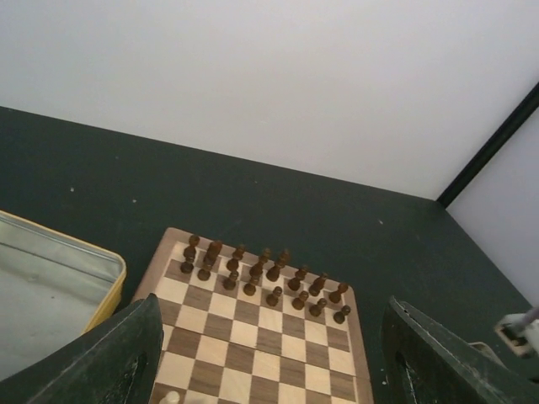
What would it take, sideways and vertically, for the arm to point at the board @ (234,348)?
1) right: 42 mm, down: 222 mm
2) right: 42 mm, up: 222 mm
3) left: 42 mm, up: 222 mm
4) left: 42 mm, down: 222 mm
4

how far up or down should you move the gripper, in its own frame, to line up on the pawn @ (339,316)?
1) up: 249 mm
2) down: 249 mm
2

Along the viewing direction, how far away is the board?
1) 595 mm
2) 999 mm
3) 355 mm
3

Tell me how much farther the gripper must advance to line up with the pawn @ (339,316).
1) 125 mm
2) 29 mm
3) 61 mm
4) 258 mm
4

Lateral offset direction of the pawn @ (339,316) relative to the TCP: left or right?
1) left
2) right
2

